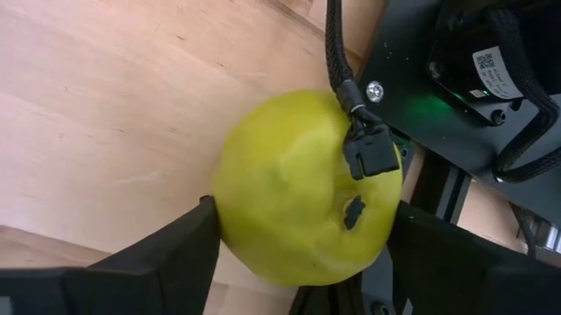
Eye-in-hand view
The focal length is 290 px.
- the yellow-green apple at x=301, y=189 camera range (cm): 7.6
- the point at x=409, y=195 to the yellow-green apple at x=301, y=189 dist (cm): 11.3
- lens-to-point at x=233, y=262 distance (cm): 13.7
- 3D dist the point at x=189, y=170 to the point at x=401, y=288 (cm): 11.5
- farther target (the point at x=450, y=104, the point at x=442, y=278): point at x=450, y=104
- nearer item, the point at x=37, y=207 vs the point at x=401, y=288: point at x=37, y=207
